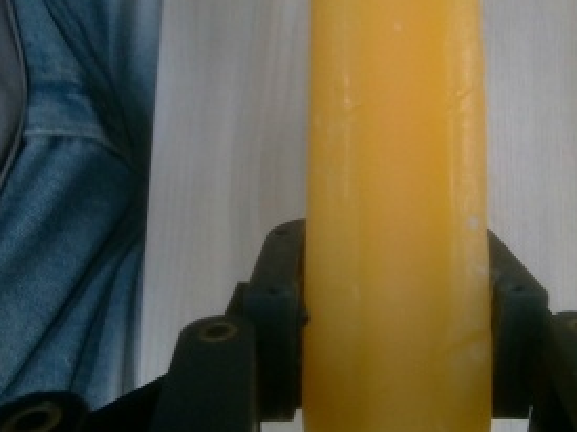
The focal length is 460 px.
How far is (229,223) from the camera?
0.20 metres

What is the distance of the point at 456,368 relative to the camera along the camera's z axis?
7.4 centimetres

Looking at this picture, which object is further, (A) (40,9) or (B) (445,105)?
(A) (40,9)

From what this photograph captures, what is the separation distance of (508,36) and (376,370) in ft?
0.59

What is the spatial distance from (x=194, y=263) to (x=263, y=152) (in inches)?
2.28

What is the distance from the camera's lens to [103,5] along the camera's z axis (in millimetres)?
212

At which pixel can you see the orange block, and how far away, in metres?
[395,212], 0.077 metres

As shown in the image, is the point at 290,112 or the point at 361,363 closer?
the point at 361,363

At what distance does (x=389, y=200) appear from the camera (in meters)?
0.08

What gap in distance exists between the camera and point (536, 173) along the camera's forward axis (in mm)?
188

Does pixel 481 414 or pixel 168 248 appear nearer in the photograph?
pixel 481 414

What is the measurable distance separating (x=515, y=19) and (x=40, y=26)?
203 millimetres

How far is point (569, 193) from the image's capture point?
0.19m

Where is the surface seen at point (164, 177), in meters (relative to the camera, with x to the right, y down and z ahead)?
(-0.054, -0.017, 0.211)

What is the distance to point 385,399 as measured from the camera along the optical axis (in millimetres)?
76

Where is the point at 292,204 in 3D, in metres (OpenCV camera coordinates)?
(0.002, -0.005, 0.202)

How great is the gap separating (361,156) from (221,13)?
163mm

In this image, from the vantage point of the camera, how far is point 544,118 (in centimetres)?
19.0
